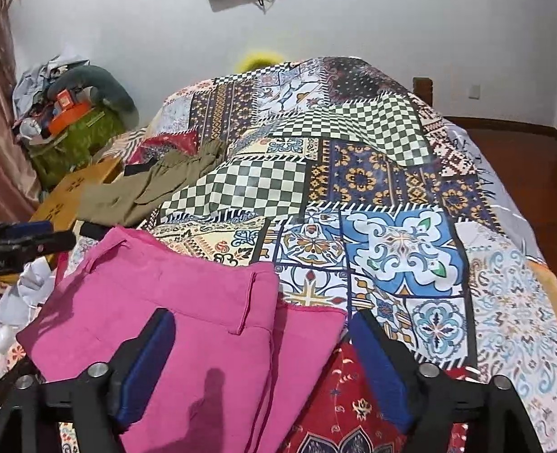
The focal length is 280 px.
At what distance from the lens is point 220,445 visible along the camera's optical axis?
100mm

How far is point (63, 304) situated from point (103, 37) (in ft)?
5.864

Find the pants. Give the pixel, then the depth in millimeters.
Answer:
(189,328), 165 millimeters

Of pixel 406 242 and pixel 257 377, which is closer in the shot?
pixel 257 377

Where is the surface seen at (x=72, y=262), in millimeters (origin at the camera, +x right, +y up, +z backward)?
(-392, -63, -427)

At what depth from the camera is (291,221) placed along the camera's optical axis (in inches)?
12.39

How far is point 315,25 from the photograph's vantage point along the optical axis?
115.6 centimetres

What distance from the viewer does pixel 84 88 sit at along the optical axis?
3.974 ft

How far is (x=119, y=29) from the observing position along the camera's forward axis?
3.745 feet

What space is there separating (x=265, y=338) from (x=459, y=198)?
34.5 cm

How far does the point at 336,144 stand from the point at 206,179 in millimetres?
191

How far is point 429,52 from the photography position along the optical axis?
1.150 meters

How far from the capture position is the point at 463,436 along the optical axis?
5.10 inches

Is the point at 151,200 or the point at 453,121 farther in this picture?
the point at 453,121

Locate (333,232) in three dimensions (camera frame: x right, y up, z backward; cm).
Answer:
(5.9, -0.6, -29.9)

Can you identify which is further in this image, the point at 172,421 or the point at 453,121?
the point at 453,121

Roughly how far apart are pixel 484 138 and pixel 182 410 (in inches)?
74.57

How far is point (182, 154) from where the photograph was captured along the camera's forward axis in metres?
0.552
